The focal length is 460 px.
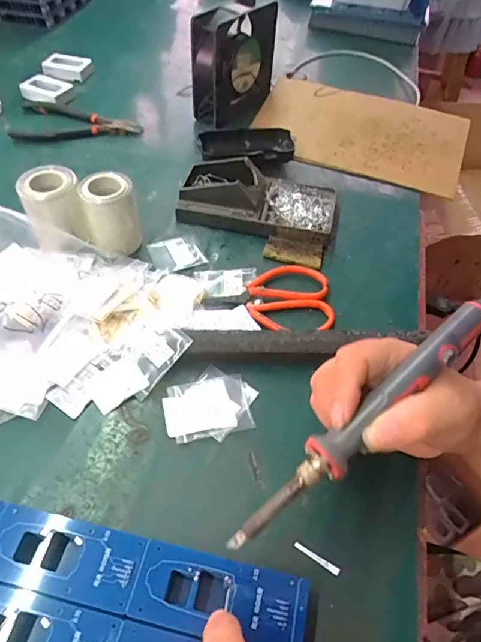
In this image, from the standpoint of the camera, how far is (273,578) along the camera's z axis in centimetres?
26.2

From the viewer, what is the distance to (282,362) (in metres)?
0.368

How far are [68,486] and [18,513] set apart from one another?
0.117 feet

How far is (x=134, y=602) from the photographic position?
0.825 feet

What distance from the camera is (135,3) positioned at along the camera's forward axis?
826 millimetres

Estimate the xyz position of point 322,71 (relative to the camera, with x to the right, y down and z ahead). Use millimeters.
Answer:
(148, -448, 819)

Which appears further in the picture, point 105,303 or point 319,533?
point 105,303

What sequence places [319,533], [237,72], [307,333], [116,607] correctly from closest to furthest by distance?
[116,607], [319,533], [307,333], [237,72]

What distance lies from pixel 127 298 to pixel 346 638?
11.28 inches

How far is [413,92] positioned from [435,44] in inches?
50.17

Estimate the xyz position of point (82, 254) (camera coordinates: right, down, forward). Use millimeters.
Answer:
(-148, -63, 428)

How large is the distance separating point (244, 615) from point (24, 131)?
56.2 cm

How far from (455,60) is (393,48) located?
1322 mm

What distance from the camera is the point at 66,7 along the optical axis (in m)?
0.799

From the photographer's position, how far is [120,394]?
1.130ft

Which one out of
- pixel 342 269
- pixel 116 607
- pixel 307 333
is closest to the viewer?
pixel 116 607

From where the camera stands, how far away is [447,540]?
3.209ft

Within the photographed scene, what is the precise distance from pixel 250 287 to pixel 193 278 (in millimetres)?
54

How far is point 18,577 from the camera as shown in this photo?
25.6 centimetres

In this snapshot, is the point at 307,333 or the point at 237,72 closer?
the point at 307,333

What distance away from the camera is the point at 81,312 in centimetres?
38.7

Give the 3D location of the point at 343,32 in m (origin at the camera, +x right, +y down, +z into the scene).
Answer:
(0.180, -0.503, 0.795)
